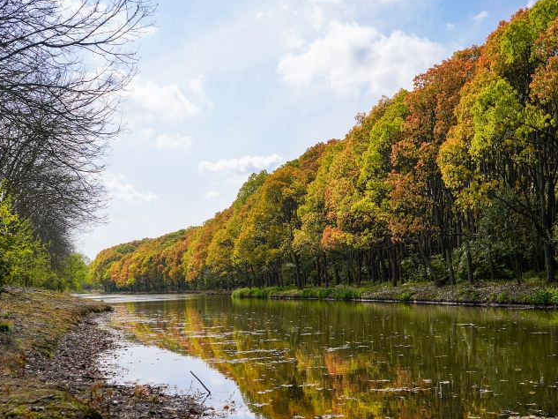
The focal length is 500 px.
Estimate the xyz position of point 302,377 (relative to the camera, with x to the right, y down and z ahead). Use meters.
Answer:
(0.57, 3.98, 11.82)

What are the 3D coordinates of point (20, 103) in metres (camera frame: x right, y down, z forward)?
(-5.87, -2.40, 11.64)

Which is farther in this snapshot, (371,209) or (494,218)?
(371,209)

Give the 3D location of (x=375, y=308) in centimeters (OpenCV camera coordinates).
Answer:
(641, 653, 3300)

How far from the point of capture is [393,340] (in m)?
16.9

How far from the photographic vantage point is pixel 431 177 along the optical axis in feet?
119

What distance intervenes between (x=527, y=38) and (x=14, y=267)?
26.0 m

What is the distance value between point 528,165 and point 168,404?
84.3 ft

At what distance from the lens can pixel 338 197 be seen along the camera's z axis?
43.9 metres

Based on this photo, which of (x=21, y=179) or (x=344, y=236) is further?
(x=344, y=236)

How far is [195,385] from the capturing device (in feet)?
38.7

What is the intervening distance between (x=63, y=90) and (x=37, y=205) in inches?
1215

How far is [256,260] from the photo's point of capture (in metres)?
63.8

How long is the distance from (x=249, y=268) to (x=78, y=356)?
63.9 m

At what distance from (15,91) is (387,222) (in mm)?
33339

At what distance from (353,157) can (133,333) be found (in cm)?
2676

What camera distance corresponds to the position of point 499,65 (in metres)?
27.5

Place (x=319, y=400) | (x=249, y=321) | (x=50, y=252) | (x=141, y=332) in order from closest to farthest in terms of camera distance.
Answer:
(x=319, y=400), (x=141, y=332), (x=249, y=321), (x=50, y=252)

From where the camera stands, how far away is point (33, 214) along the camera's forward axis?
138ft

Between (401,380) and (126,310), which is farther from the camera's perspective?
(126,310)

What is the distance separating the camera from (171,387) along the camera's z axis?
1155 centimetres

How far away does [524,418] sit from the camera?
25.4ft

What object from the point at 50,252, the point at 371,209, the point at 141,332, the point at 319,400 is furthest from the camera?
the point at 50,252
